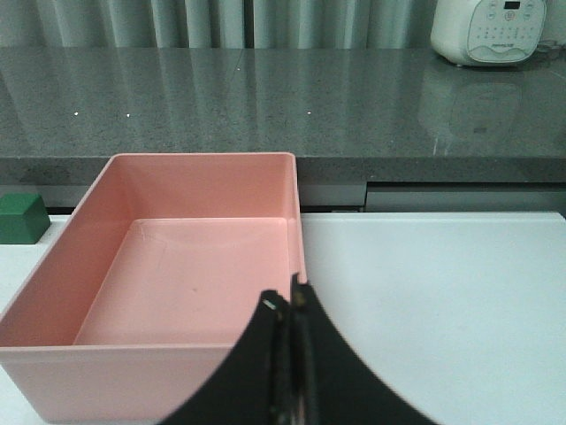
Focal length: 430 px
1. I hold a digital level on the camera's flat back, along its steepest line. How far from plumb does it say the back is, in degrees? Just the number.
34
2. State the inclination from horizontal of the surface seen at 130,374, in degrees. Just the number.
86
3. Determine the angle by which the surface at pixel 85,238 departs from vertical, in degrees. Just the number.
3
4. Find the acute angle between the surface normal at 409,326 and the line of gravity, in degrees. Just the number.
0
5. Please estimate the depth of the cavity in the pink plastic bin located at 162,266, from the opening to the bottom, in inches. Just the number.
3.8
